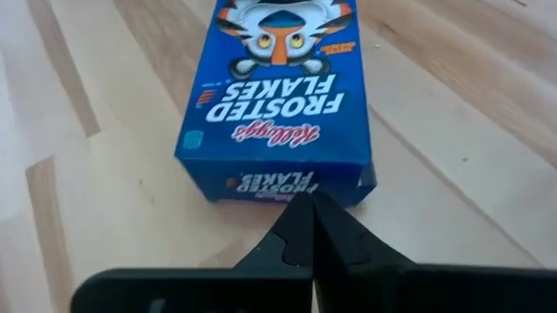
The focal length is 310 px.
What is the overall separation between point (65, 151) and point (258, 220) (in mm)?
119

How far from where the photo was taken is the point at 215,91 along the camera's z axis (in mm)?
132

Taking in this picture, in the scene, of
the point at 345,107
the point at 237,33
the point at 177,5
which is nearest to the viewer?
the point at 345,107

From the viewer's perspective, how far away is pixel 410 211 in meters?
0.138

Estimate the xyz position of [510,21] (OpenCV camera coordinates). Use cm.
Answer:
(15.1, -8.8, 19.8)

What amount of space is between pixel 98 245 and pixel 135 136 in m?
0.061

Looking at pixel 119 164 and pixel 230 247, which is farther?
pixel 119 164

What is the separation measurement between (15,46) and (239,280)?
0.289 m

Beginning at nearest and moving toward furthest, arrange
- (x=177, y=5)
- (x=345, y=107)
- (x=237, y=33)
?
(x=345, y=107), (x=237, y=33), (x=177, y=5)

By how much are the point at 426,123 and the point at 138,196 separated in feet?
0.499

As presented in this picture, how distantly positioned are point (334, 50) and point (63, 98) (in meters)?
0.171

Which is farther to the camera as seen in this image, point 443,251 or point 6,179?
point 6,179

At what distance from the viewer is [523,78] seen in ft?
0.566

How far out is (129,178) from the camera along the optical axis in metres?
0.158

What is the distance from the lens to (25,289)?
13.3 cm

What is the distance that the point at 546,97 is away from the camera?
165 millimetres

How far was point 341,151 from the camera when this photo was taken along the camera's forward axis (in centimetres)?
11.1

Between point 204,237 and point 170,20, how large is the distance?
0.562 feet

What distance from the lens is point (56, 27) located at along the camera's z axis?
0.236 meters

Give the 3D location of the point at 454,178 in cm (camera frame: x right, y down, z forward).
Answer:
(8.2, 1.0, 14.5)

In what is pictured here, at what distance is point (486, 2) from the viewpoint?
8.28 inches

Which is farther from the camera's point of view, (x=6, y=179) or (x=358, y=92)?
(x=6, y=179)

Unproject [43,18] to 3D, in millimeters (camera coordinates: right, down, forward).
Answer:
(-189, -111, 244)
